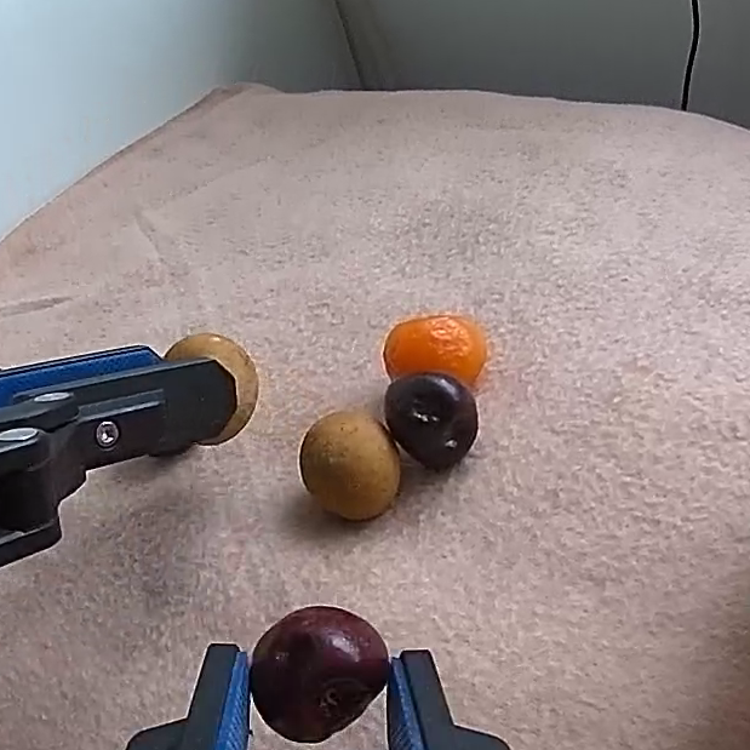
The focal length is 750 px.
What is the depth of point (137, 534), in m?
0.204
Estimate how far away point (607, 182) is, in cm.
24.6
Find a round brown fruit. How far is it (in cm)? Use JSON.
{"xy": [348, 463], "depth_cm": 17.8}
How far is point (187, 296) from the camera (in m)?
0.279
